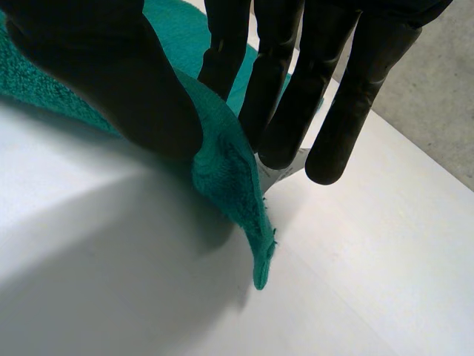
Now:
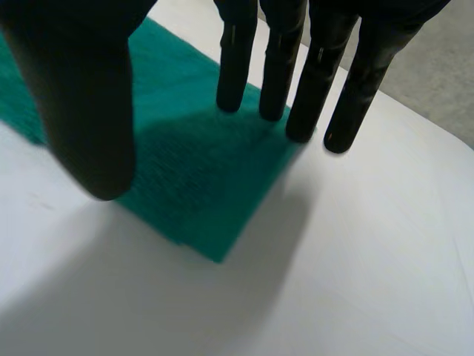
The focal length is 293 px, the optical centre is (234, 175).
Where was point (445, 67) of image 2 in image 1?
out of view
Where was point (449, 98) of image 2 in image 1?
out of view
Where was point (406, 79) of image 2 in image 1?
[472, 161]
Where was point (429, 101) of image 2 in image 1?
out of view
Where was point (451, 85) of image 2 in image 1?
out of view
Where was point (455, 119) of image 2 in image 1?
out of view
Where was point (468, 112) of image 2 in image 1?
out of view
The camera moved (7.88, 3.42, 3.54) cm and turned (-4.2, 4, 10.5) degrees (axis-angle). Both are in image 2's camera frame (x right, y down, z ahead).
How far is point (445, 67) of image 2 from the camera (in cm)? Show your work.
In image 1: out of view, so can't triangulate
Estimated depth ≈ 52.9 cm
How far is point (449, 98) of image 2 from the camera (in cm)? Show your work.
In image 1: out of view, so can't triangulate
Estimated depth ≈ 54.8 cm
